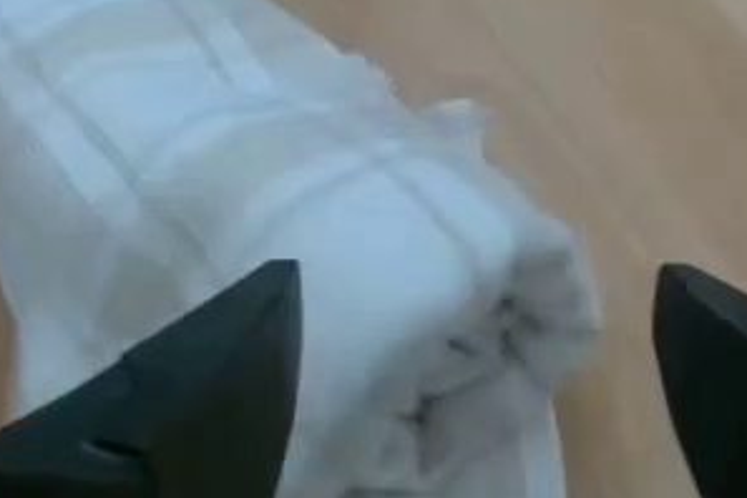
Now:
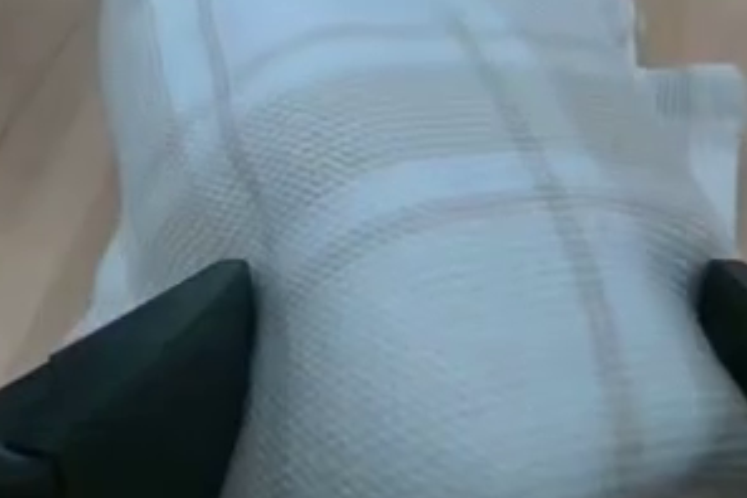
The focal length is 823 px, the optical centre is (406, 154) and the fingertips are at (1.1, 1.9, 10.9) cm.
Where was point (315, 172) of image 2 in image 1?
[223, 200]
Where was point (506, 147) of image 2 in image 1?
[339, 147]
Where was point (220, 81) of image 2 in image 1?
[124, 171]
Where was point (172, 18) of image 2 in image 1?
[62, 142]
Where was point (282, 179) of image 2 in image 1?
[200, 213]
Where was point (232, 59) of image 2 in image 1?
[130, 153]
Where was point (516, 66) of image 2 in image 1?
[329, 111]
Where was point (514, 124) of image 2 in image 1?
[340, 136]
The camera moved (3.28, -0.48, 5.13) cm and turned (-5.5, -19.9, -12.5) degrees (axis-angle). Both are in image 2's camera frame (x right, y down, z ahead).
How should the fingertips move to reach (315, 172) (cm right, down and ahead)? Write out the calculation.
Same point in image 1: (223, 200)
Lens distortion: small
With the camera's turn undone = (223, 200) rotated by (5.5, 19.9, 12.5) degrees = (513, 112)
Parallax in x = 513 - 315 = 198 px
Pixels from centre = 513 - 406 = 107 px
Depth = (focal length * move right - pixels from centre * move ahead) / parallax = (823 * 3.28 - 107 * 5.13) / 198 = (2699.44 - 548.91) / 198 = 2150.53 / 198 = 10.9 cm
Right of the camera = (x - centre x) * depth / focal length = (315 - 406) * 10.9 / 823 = -1.2 cm
Down from the camera = (y - centre y) * depth / focal length = (172 - 154) * 10.9 / 823 = 0.2 cm
Offset = (right, down, depth) - fingertips = (-1.2, 0.2, 10.9) - (1.1, 1.9, 10.9) = (-2.3, -1.7, 0.0) cm
Between the fingers? maybe
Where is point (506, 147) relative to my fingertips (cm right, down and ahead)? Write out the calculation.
Same point in image 1: (339, 147)
Lens distortion: small
With the camera's turn undone = (339, 147) rotated by (5.5, 19.9, 12.5) degrees = (641, 83)
Parallax in x = 641 - 506 = 135 px
Pixels from centre = 641 - 406 = 235 px
Depth = (focal length * move right - pixels from centre * move ahead) / parallax = (823 * 3.28 - 235 * 5.13) / 135 = (2699.44 - 1205.55) / 135 = 1493.89 / 135 = 11.1 cm
Right of the camera = (x - centre x) * depth / focal length = (506 - 406) * 11.1 / 823 = 1.3 cm
Down from the camera = (y - centre y) * depth / focal length = (147 - 154) * 11.1 / 823 = -0.1 cm
Offset = (right, down, depth) - fingertips = (1.3, -0.1, 11.1) - (1.1, 1.9, 10.9) = (0.2, -2.0, 0.2) cm
Between the fingers? maybe
